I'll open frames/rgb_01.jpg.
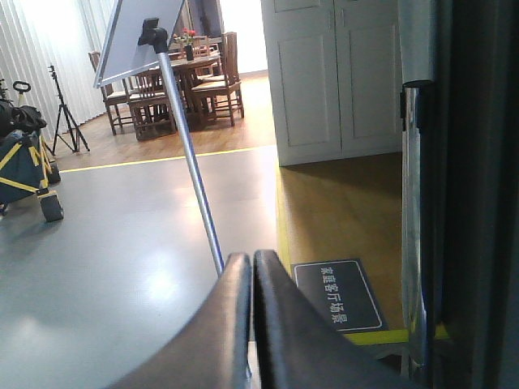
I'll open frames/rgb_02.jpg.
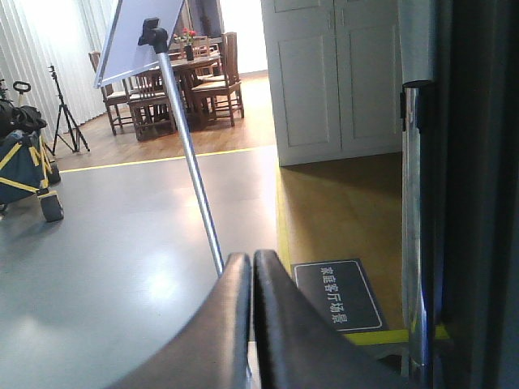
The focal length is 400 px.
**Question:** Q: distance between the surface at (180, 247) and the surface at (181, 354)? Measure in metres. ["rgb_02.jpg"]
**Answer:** 2.22 m.

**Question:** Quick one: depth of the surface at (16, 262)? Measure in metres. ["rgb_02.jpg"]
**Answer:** 2.39 m.

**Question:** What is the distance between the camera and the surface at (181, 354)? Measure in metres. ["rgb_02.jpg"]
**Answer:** 0.07 m.

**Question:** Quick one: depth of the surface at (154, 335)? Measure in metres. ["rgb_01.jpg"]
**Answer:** 1.61 m.

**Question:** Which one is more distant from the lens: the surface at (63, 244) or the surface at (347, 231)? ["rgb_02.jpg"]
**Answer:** The surface at (63, 244).

